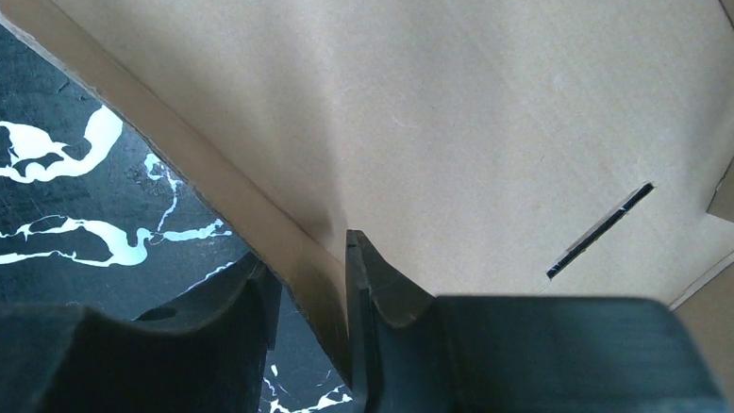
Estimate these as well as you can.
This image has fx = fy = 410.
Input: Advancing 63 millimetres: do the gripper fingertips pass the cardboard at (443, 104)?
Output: yes
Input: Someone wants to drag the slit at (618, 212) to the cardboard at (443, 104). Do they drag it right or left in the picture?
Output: left
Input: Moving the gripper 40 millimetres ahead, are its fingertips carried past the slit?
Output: yes
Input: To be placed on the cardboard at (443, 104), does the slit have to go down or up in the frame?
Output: up
